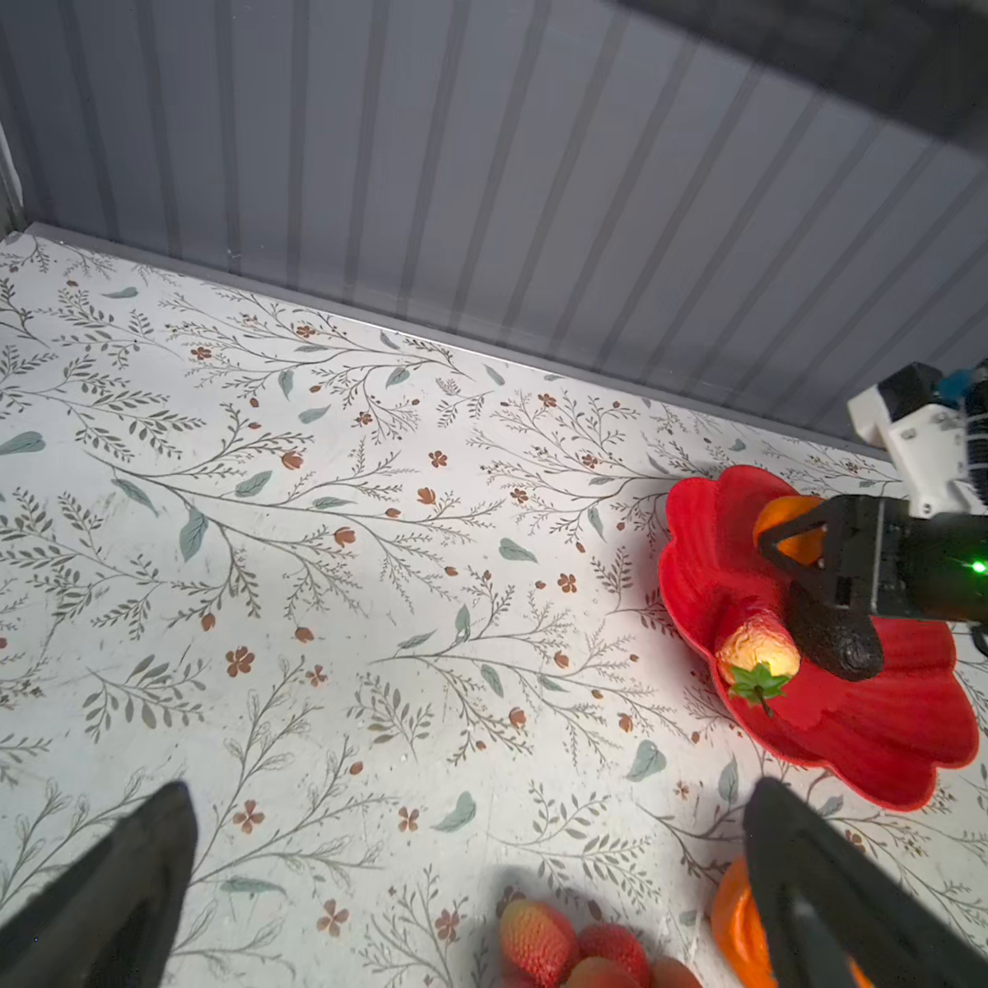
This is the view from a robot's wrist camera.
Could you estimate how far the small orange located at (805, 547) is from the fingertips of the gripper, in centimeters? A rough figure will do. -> 40 cm away.
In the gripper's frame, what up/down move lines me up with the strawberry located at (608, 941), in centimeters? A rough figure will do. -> The gripper's vertical error to the strawberry located at (608, 941), expressed in its own frame, is 22 cm down.
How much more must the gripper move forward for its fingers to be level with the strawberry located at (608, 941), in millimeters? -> Something like 88 mm.
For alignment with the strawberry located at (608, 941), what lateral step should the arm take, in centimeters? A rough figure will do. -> From here, 7 cm to the right.
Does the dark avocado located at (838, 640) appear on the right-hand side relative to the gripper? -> Yes
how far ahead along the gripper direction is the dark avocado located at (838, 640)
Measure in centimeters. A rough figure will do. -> 26 cm ahead.
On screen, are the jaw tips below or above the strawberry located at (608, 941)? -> In the image, the jaw tips are above the strawberry located at (608, 941).
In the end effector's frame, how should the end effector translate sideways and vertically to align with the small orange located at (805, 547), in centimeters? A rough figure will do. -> The in-plane displacement from the gripper axis to the small orange located at (805, 547) amounts to 25 cm to the right and 13 cm down.
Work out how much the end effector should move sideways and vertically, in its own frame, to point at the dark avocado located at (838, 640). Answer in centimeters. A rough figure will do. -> Go 28 cm to the right and 19 cm down.
